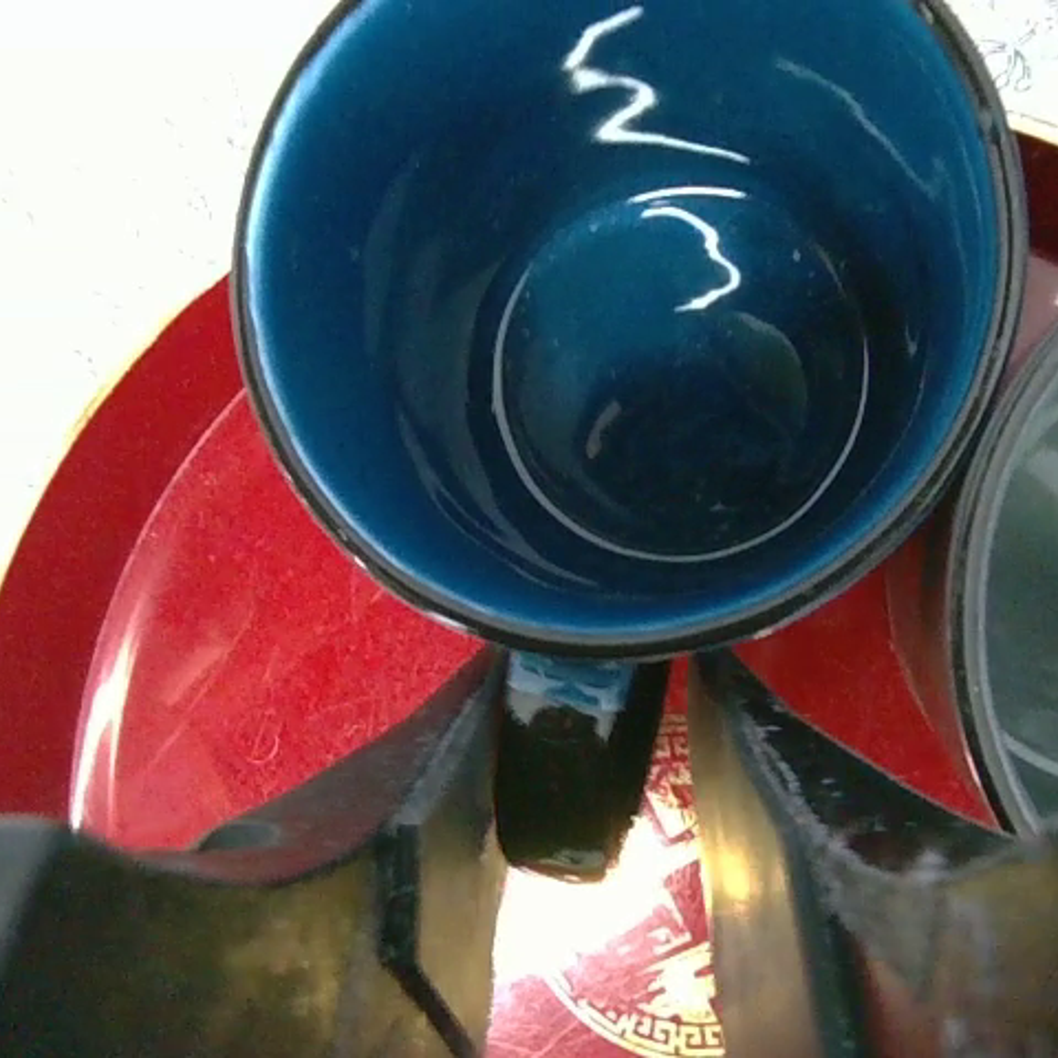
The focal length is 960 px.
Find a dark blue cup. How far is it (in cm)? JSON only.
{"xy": [635, 243], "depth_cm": 16.5}
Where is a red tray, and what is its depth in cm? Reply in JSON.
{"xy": [199, 655], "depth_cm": 20.6}
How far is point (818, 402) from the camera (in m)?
0.170
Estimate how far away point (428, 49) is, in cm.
11.7
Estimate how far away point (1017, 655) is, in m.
0.174
